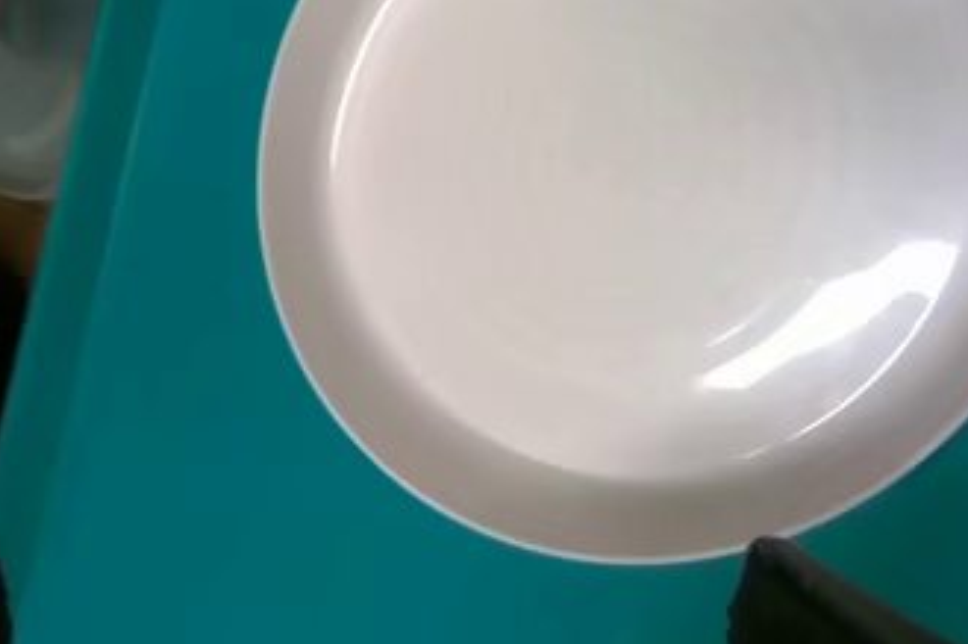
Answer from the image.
Q1. After a horizontal flip of this frame, like a selfie preview, where would the teal tray at (272, 621) appear: left or right?
(A) right (B) left
A1. (A)

Q2. To keep the part of the round white plate at (678, 122) in view, which half of the photo should you cover, the right or left?
(A) left (B) right
A2. (A)

